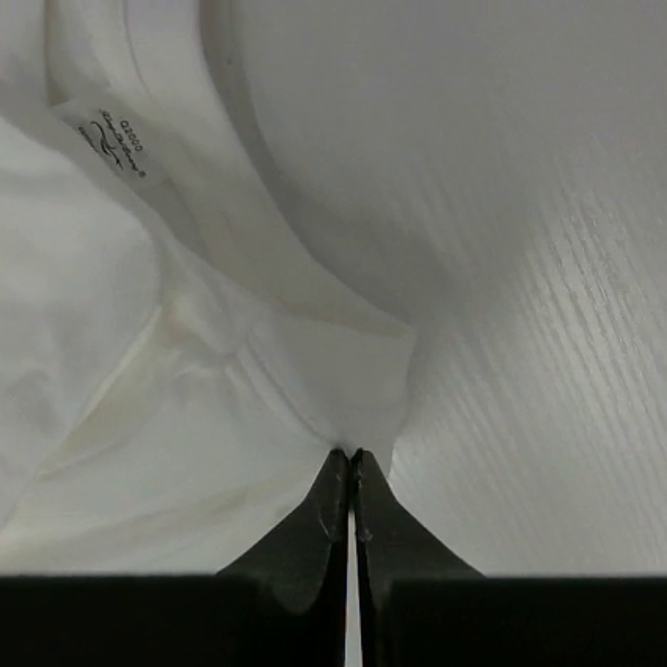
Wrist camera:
The lateral shift required before the jaws line up with the small printed label is 6 cm left.
Looking down the gripper's axis, the fingertips are behind the small printed label by 8 cm.
